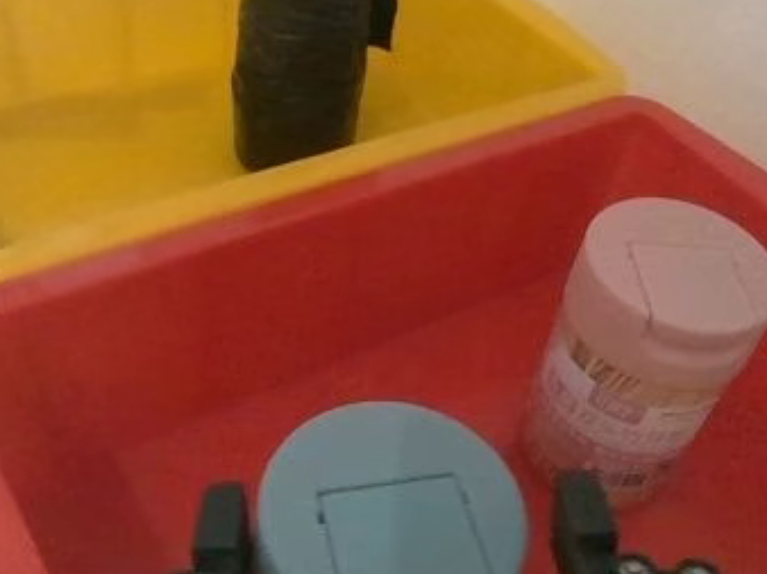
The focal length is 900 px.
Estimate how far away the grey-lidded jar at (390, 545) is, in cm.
16.2
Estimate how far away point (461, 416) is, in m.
0.28
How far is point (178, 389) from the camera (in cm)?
24.6
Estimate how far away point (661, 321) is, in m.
0.20
